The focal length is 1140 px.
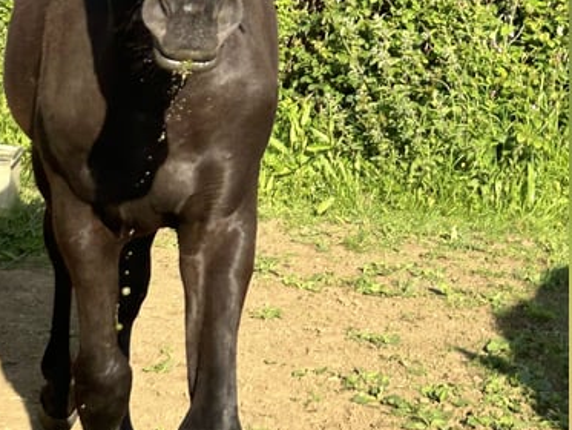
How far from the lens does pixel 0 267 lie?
20.8ft

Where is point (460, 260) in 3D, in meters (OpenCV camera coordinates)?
(1.00, 0.26, 6.55)

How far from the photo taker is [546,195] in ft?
24.5

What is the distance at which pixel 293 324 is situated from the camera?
5532 mm

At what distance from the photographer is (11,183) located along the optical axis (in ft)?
22.5

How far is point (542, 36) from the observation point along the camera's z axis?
766 centimetres

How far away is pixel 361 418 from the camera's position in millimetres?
4473

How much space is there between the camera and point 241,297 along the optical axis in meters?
3.09

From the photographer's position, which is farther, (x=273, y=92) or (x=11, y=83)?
(x=11, y=83)

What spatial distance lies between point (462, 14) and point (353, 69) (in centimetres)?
82

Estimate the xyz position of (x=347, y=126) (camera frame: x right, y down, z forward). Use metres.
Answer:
(0.42, -0.61, 7.87)

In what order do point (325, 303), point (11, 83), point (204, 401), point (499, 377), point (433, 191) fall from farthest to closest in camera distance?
1. point (433, 191)
2. point (325, 303)
3. point (499, 377)
4. point (11, 83)
5. point (204, 401)

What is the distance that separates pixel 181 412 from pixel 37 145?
1.53 metres

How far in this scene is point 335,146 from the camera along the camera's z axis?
7820 millimetres

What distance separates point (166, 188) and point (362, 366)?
220 centimetres

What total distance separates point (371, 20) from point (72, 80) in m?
4.95

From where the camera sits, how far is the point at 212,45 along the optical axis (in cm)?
222

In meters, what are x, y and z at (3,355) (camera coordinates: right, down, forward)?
(-1.29, 0.64, 5.18)

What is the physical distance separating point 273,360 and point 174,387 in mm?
509

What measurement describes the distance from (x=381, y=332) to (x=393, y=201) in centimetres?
225

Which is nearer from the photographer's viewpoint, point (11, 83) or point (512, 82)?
point (11, 83)

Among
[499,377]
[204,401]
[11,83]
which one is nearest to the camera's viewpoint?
[204,401]

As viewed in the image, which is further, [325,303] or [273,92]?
[325,303]
